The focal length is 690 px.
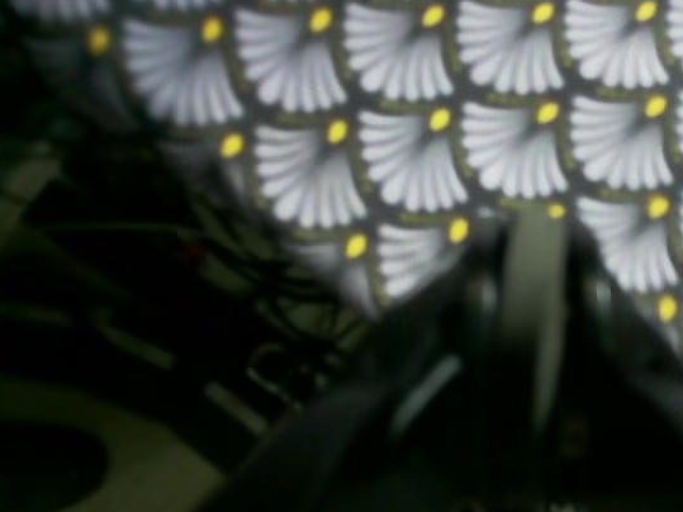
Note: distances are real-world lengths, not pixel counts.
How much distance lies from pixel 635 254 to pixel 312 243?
83 mm

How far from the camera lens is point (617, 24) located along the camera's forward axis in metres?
0.175

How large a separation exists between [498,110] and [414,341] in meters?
0.105

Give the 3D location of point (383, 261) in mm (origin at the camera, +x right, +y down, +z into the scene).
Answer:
(11, 2, 177)

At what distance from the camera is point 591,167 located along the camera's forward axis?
17.3cm

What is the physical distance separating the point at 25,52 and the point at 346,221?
0.289 ft

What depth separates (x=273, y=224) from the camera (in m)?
0.182

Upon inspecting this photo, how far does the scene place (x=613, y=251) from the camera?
0.559 ft

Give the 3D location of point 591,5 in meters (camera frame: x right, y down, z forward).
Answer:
(0.066, -0.067, 0.177)

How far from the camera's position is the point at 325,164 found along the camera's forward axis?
18.1 centimetres

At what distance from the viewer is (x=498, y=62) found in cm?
17.8

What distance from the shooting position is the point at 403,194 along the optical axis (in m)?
0.178

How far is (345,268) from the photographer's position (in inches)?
7.00

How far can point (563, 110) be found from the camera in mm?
175

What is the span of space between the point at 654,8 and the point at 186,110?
0.405ft

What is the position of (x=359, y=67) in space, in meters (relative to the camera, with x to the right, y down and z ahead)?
(0.006, -0.048, 0.183)

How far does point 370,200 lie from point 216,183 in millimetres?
38

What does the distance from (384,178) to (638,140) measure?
67 mm
